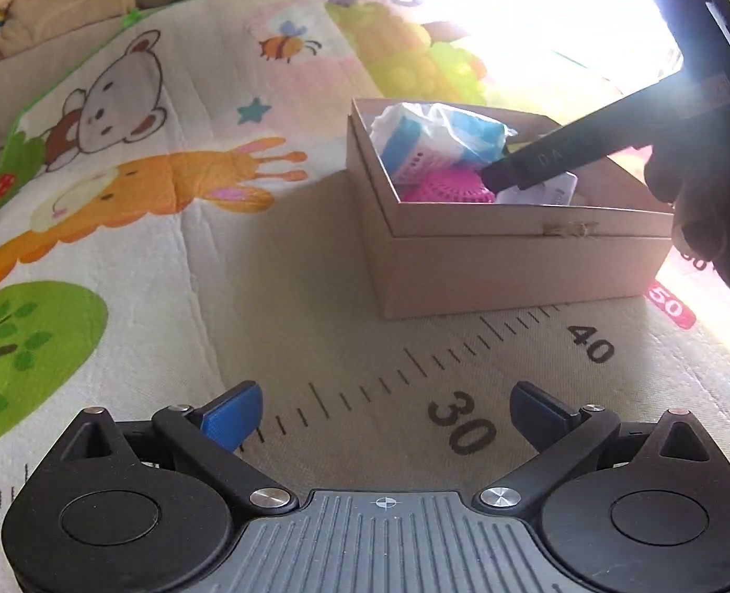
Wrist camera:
**distance from camera to point (322, 338)? Roughly is fine.**
19 centimeters

**Does the pink cardboard box at (514, 269) sit beyond the 30 centimeters mark from the camera? Return a boolean.**
false

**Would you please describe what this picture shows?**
An open pinkish box containing a bright pink item and a blue-and-white packet sits on a cartoon-animal mat with printed ruler markings, with a dark gripper in the foreground and a dark bar-shaped object reaching over the box from the right.

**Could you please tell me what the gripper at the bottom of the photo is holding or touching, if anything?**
The gripper's jaws are open and not holding anything.

**How far is the colourful play mat at (173, 195) away from the pink cardboard box at (514, 269)? Roughly is fine.**
27 centimeters

**Please verify whether the lens is less than 50 centimeters from the colourful play mat at (173, 195). Return a boolean.**
true

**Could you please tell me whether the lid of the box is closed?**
No, the box is open and its contents can be seen.

